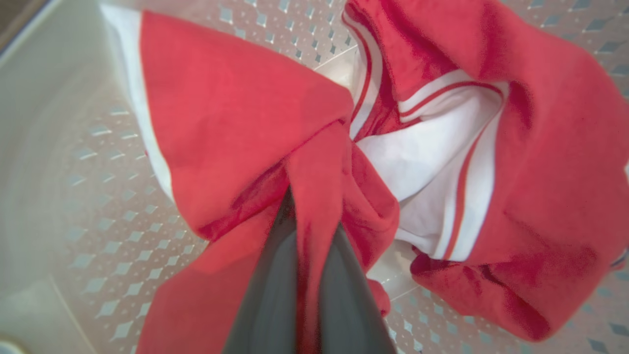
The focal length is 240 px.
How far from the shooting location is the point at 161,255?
0.138 meters

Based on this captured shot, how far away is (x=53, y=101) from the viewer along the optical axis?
7.8cm

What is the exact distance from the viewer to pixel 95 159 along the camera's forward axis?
4.12 inches

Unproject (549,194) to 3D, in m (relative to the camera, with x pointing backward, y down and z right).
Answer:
(-0.097, 0.011, 0.099)

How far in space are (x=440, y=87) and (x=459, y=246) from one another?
0.267 ft

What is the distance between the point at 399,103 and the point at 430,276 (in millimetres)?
103

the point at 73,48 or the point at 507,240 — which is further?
the point at 507,240

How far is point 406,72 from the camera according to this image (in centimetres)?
12.6

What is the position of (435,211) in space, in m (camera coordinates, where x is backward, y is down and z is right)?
(-0.130, 0.023, 0.066)

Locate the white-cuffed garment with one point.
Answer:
(230, 112)

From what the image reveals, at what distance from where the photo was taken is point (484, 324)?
0.136m

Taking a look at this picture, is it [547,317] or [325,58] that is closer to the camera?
[547,317]

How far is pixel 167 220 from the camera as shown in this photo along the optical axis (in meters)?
0.148

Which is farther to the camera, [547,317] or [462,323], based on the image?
[462,323]

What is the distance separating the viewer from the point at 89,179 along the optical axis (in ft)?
0.345

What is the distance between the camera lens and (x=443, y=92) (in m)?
0.121

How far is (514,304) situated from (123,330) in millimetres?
191
